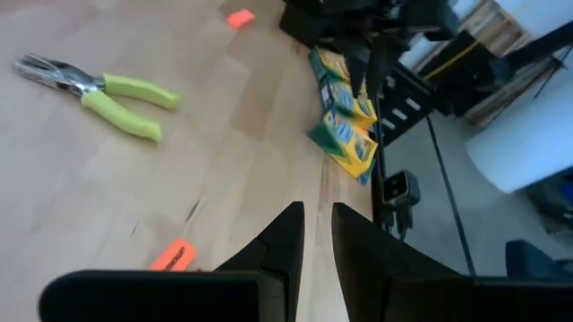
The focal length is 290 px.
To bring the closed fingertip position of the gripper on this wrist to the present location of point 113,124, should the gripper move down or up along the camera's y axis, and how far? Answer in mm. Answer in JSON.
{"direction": "up", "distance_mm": 57}

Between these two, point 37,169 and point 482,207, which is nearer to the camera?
point 37,169

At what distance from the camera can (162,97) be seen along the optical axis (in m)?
0.307

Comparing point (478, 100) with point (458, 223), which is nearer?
point (478, 100)

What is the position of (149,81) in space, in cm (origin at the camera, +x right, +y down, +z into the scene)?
(-15.8, -9.4, 32.8)

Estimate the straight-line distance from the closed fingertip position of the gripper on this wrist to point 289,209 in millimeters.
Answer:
16

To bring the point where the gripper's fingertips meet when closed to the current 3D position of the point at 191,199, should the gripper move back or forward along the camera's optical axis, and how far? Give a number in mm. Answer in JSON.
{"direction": "forward", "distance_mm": 169}

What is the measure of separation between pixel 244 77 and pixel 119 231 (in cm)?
27.4

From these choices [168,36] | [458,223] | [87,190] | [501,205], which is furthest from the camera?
[501,205]

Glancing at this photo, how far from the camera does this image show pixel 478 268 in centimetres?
204.7

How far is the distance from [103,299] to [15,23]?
0.377 metres

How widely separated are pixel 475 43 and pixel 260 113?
3.399 metres

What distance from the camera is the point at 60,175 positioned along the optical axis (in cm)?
23.0

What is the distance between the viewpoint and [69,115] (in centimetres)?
25.9

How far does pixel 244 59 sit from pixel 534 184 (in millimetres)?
3971

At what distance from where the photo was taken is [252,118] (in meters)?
0.385

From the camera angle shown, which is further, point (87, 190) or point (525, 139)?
point (525, 139)

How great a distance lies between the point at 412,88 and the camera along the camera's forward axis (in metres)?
0.754

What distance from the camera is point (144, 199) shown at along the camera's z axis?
0.837 ft

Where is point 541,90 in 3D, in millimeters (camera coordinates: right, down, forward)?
(2675, -779, 3045)

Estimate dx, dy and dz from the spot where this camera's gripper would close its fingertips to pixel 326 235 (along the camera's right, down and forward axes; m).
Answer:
(0.034, 0.066, 0.236)

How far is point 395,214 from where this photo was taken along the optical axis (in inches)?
16.04

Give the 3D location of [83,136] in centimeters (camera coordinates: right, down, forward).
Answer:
(-18.3, -2.5, 25.6)

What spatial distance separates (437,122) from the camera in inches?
127.56

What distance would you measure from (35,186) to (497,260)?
283.0 cm

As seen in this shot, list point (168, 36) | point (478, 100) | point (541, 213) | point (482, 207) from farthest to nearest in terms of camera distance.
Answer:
point (541, 213), point (482, 207), point (478, 100), point (168, 36)

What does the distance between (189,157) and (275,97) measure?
185mm
